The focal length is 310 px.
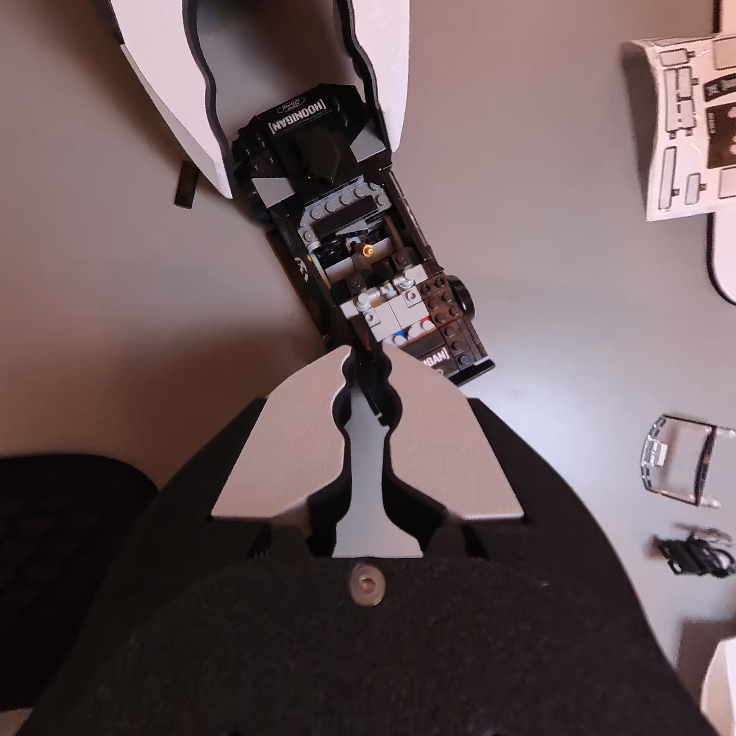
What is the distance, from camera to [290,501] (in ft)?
0.22

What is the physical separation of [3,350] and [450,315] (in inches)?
9.50

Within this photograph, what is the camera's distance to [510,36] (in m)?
0.18

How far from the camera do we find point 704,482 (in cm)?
17.7

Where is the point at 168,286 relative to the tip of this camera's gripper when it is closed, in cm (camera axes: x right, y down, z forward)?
(-11.1, -3.7, 2.8)

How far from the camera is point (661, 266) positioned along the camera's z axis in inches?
7.38

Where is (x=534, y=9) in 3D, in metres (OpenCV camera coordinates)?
(0.095, -0.205, 0.177)

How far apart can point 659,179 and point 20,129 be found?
354mm

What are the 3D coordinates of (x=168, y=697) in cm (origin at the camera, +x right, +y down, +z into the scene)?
(-2.5, 4.2, 3.9)

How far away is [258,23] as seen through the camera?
0.553ft

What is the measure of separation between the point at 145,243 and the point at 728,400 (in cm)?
36.0

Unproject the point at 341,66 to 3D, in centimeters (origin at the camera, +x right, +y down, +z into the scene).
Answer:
(-1.5, -16.8, 17.2)

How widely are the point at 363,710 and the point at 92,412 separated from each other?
0.20m

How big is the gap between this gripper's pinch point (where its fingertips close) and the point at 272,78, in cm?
16.2

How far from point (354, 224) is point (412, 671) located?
159mm

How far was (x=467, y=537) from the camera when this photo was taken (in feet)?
0.20

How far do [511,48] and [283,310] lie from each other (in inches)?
7.84

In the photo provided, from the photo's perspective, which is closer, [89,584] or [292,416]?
[292,416]

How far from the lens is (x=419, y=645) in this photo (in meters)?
0.04

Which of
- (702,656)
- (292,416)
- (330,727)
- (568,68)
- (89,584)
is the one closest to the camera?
(330,727)

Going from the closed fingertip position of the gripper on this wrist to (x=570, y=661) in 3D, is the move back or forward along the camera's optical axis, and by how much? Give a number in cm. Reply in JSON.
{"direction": "back", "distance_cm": 10.3}

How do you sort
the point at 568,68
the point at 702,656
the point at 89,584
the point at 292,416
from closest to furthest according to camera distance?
the point at 292,416
the point at 89,584
the point at 568,68
the point at 702,656

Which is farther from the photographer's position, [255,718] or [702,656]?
[702,656]

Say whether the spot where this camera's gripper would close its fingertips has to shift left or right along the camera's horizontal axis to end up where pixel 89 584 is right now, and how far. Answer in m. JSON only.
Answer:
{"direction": "left", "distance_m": 0.141}

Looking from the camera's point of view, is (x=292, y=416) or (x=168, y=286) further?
(x=168, y=286)

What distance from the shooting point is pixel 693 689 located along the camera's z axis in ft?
0.66

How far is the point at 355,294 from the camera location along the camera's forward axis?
0.15m
